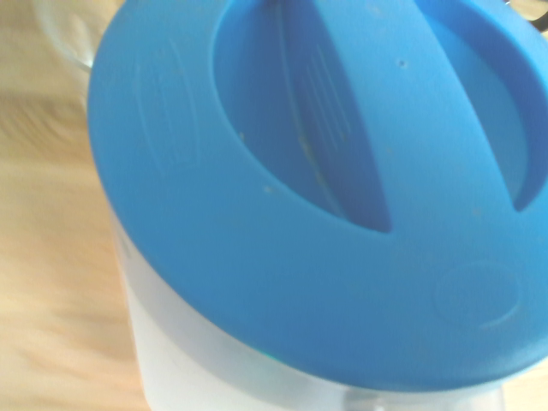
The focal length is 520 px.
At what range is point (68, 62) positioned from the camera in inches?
15.78

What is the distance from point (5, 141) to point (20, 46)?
0.077 metres

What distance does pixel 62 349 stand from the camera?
35.7 centimetres

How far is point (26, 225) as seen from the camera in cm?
36.6

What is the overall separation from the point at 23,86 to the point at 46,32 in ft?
0.157

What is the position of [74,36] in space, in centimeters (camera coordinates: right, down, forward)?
(-15.6, -12.8, 40.7)

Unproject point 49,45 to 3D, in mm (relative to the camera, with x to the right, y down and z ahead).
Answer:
(-173, -119, 401)

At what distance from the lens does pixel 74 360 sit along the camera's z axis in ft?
1.172

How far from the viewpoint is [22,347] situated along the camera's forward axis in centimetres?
35.1

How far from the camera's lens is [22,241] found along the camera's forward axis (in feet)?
1.193

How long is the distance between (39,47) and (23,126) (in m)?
0.065

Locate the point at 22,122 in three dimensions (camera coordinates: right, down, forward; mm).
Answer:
(-184, -57, 381)

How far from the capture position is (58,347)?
35.6 centimetres

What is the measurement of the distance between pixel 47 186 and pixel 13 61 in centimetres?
10.1

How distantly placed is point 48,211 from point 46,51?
0.125m

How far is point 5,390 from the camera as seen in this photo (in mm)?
343

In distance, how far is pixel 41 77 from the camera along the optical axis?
15.47 inches

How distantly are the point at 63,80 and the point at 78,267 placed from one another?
14.2 centimetres
